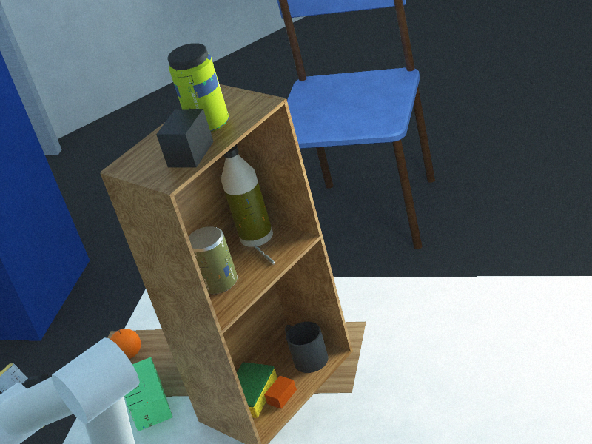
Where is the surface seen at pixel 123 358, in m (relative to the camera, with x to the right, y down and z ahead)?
(-0.253, 0.200, 1.602)

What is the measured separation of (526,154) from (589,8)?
3.614ft

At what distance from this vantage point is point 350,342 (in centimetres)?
229.7

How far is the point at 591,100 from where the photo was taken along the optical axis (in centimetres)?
411.4

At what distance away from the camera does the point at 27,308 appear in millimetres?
3616

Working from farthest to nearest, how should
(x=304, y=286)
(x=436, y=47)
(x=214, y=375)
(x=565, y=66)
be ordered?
(x=436, y=47)
(x=565, y=66)
(x=304, y=286)
(x=214, y=375)

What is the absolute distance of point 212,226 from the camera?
2.140 meters

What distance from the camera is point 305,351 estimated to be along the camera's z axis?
2244 mm

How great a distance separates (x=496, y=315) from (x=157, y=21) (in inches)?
116.16

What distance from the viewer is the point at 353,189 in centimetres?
399.2

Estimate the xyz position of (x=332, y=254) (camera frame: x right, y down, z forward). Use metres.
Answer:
(0.125, 0.109, 3.713)

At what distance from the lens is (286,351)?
234.7 centimetres

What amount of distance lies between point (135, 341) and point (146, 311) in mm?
163

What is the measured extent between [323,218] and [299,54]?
23.29 inches

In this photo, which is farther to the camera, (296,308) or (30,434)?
(296,308)

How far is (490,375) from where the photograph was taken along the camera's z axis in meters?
2.170

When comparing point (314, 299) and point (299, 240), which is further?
point (314, 299)
